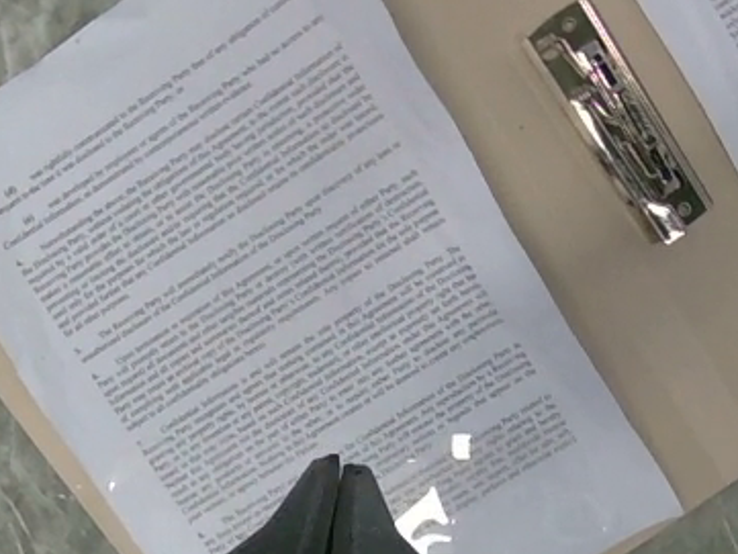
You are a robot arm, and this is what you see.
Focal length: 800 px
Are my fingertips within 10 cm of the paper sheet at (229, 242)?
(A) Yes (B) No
B
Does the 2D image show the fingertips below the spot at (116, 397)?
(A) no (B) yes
B
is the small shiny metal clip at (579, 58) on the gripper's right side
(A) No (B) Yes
B
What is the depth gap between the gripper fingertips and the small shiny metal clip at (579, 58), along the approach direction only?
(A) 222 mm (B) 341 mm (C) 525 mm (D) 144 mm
A
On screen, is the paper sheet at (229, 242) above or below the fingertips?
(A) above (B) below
A
